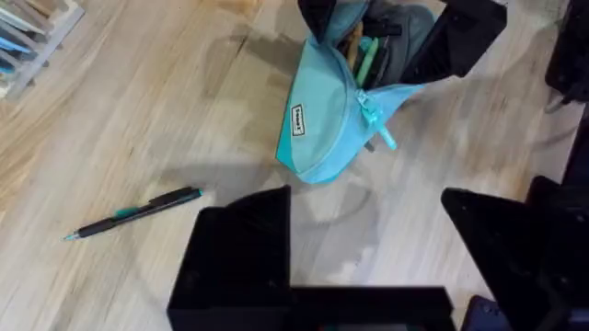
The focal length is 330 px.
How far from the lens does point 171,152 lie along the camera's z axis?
0.375m

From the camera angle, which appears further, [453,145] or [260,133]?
[453,145]

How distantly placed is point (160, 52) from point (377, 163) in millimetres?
286

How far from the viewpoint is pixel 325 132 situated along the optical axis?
1.097ft

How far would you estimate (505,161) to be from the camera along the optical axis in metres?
0.434

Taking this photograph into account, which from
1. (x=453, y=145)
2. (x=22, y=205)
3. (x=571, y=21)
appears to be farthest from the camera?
(x=571, y=21)

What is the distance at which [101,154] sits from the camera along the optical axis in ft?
1.195

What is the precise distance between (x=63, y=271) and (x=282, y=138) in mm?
268

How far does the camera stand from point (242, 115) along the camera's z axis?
390mm

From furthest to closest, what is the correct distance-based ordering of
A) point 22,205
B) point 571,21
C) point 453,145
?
point 571,21, point 453,145, point 22,205

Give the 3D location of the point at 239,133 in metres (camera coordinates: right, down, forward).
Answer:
(-0.060, -0.041, 0.388)

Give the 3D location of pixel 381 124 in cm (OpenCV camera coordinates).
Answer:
(9.1, -4.5, 34.1)

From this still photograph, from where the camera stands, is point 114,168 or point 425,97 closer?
point 114,168

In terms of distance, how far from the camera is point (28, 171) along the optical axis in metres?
0.352

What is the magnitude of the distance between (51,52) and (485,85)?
522mm

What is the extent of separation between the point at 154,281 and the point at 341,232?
8.44 inches

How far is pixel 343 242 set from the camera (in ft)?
1.289

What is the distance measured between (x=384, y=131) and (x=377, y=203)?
99mm

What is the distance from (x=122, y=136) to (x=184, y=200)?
99 mm

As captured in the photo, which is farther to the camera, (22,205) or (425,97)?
(425,97)

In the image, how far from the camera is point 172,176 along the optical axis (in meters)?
0.373

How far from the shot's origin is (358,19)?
1.148ft

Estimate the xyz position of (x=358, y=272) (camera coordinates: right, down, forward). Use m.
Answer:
(0.078, 0.121, 0.392)
